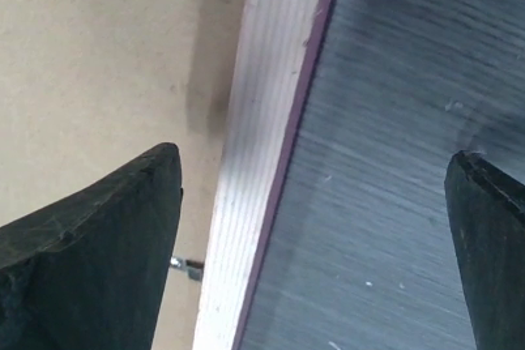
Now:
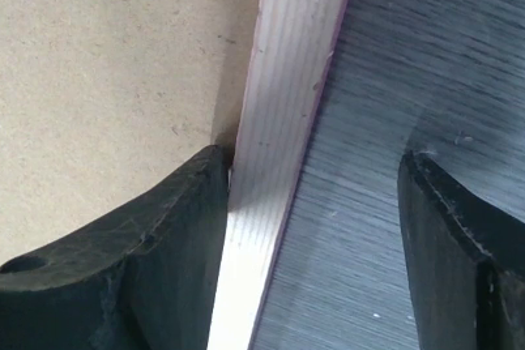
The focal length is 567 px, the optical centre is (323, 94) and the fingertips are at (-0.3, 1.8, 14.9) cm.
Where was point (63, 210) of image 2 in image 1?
[67, 169]
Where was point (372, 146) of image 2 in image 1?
[365, 111]
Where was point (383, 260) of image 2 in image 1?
[376, 227]
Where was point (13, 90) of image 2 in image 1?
[20, 48]
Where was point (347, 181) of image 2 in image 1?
[340, 145]
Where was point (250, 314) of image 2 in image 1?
[246, 273]
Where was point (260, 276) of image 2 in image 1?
[256, 235]
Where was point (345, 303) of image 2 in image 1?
[338, 270]
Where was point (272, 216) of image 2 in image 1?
[264, 176]
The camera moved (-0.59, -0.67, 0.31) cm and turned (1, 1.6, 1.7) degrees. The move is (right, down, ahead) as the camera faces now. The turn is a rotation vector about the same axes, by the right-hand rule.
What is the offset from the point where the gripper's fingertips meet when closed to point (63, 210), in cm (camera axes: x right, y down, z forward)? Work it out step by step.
Same point in image 1: (67, 169)
Lens distortion: small
With the camera's turn undone = (67, 169) rotated by (-1, -1.6, -1.7) degrees = (50, 188)
Parallax in y = 188 - 210 = -22 px
Pixels from centre = 188 - 94 = 94 px
Depth = (focal length * move down - pixels from centre * move ahead) / parallax = (567 * (-0.67) - 94 * 0.31) / (-22) = (-379.89 - 29.14) / (-22) = -409.03 / (-22) = 18.6 cm
Right of the camera = (x - centre x) * depth / focal length = (63 - 323) * 18.6 / 567 = -8.5 cm
Down from the camera = (y - centre y) * depth / focal length = (210 - 94) * 18.6 / 567 = 3.8 cm
From the fingertips = (right, down, depth) - fingertips = (-8.5, 3.8, 18.6) - (-0.3, 1.8, 14.9) = (-8.2, 2.0, 3.7) cm
Would closing now pinch that exact spot? no
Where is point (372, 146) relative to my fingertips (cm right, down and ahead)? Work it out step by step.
Same point in image 1: (365, 111)
Lens distortion: small
With the camera's turn undone = (365, 111) rotated by (-1, -1.6, -1.7) degrees = (350, 120)
Parallax in y = 120 - 146 = -26 px
Pixels from centre = 120 - 94 = 26 px
Depth = (focal length * move down - pixels from centre * move ahead) / parallax = (567 * (-0.67) - 26 * 0.31) / (-26) = (-379.89 - 8.06) / (-26) = -387.95 / (-26) = 14.9 cm
Right of the camera = (x - centre x) * depth / focal length = (372 - 323) * 14.9 / 567 = 1.3 cm
Down from the camera = (y - centre y) * depth / focal length = (146 - 94) * 14.9 / 567 = 1.4 cm
From the fingertips = (right, down, depth) - fingertips = (1.3, 1.4, 14.9) - (-0.3, 1.8, 14.9) = (1.6, -0.4, 0.0) cm
Would closing now pinch that exact spot? yes
